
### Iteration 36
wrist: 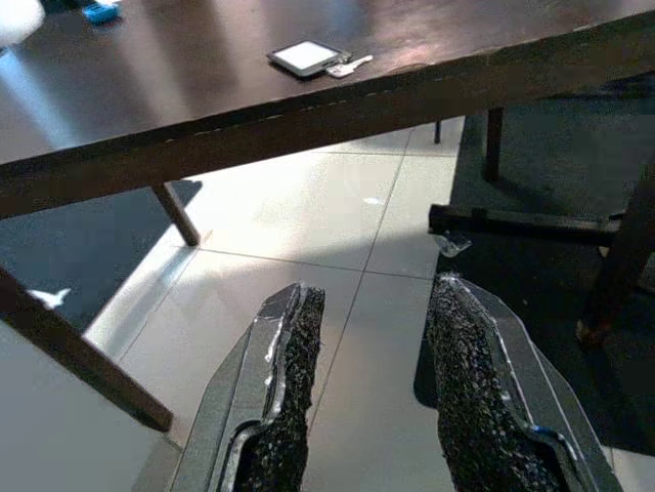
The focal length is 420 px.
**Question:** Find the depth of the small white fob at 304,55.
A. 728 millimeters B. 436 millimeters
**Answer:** B


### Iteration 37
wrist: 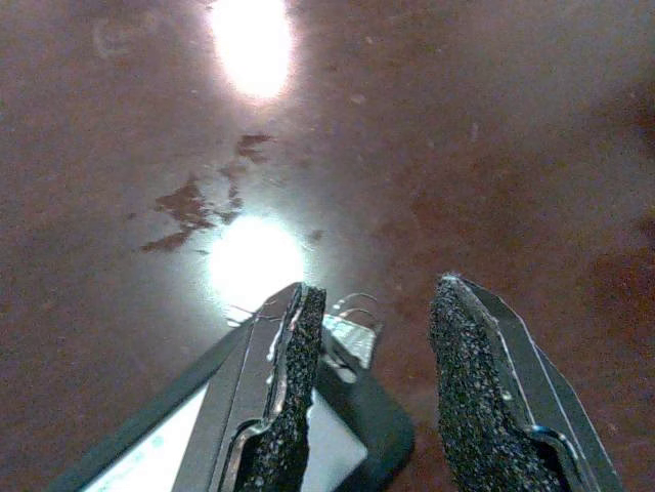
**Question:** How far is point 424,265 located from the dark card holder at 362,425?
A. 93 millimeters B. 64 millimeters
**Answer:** B

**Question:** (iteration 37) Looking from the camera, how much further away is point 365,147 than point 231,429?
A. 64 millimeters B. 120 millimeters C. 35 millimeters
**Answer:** B

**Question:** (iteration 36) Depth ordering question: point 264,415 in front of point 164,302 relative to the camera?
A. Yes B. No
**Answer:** A

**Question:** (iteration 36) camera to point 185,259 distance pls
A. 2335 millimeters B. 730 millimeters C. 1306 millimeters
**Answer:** C

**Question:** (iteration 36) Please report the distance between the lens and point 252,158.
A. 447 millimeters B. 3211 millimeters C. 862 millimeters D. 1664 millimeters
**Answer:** A

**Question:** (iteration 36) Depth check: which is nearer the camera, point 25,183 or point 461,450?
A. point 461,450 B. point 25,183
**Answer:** A

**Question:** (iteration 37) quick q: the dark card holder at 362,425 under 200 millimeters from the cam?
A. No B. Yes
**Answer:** B

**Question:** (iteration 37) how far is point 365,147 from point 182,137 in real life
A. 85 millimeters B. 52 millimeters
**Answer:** A

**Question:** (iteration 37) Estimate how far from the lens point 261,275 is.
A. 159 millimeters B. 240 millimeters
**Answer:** A

